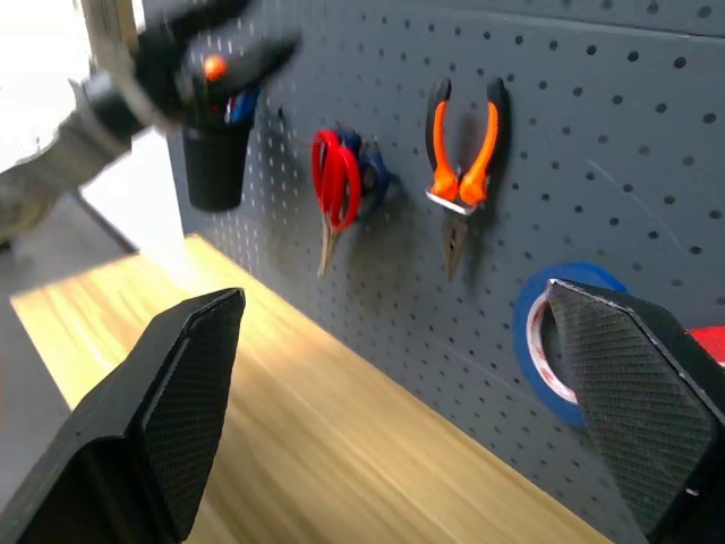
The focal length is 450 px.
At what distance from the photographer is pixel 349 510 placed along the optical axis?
41.2 centimetres

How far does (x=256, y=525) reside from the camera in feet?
1.300

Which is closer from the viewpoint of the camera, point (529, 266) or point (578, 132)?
point (578, 132)

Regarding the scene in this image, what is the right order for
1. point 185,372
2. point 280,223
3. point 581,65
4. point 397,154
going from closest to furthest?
point 185,372
point 581,65
point 397,154
point 280,223

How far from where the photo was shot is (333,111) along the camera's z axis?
0.446m

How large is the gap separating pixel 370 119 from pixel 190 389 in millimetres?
379

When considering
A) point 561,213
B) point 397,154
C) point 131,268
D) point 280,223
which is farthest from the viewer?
point 131,268

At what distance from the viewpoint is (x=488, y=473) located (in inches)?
17.73

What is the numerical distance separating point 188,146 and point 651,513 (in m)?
0.490

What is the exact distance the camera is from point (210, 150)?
0.465 meters

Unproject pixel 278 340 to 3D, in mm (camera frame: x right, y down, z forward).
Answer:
(-109, 97, 594)

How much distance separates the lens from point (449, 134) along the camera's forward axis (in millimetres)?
362

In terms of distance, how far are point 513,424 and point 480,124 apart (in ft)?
0.933

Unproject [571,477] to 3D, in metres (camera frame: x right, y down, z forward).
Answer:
(0.193, 0.193, 0.405)

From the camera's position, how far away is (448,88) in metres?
0.319

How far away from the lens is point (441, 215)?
15.63 inches

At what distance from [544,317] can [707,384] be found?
0.306 meters

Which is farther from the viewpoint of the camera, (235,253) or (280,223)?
(235,253)

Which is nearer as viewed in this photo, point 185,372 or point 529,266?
point 185,372

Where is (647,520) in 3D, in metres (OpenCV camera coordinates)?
(0.046, 0.041, 0.071)

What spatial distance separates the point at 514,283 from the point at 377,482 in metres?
0.237

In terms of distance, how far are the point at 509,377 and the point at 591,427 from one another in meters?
0.347

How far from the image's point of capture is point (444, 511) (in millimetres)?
415
